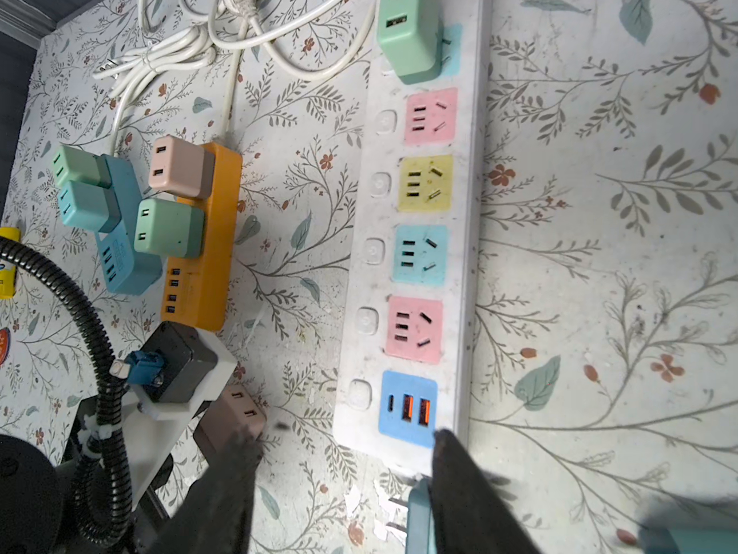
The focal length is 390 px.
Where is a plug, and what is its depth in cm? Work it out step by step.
Location: (181, 163)
Edge pixels: (178, 195), (185, 140)
Apparent size = sqrt((185 - 178)^2 + (195 - 140)^2) = 55 px
Real size: about 4.3 cm
Depth = focal length * real size / apparent size = 390 * 4.3 / 55 = 30.5 cm
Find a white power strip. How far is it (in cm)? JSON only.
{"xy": [406, 356], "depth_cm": 22.8}
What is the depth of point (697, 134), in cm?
20.3
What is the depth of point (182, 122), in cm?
43.4
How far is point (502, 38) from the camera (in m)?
0.265
